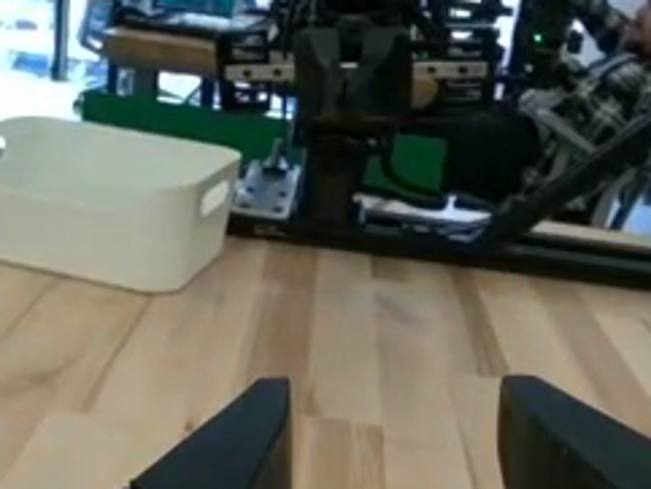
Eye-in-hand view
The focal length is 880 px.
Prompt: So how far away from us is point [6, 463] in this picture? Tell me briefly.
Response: In this image, the depth of point [6, 463] is roughly 405 millimetres.

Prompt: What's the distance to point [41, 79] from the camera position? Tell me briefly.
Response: Point [41, 79] is at a depth of 3856 millimetres.

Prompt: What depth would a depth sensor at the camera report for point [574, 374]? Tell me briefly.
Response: The depth of point [574, 374] is 588 millimetres.

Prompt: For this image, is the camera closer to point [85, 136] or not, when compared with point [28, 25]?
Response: Yes.

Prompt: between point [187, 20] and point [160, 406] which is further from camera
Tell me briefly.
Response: Between point [187, 20] and point [160, 406], the greater distance from the camera belongs to point [187, 20].

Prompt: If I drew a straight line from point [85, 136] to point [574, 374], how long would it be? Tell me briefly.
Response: The direct distance between point [85, 136] and point [574, 374] works out to 428 millimetres.

